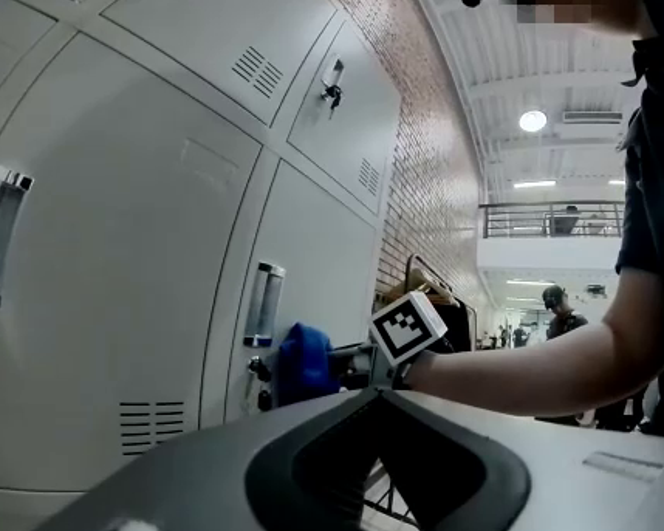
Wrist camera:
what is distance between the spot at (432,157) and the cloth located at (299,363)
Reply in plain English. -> 242.1 centimeters
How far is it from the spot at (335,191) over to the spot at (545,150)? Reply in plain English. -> That's roughly 530.9 centimeters.
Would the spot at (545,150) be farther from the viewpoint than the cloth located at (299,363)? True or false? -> true
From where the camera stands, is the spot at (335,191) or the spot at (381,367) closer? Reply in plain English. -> That's the spot at (381,367).
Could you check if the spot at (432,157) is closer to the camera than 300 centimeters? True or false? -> true
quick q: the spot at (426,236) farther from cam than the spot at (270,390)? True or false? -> true
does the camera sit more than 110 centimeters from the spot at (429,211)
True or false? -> true
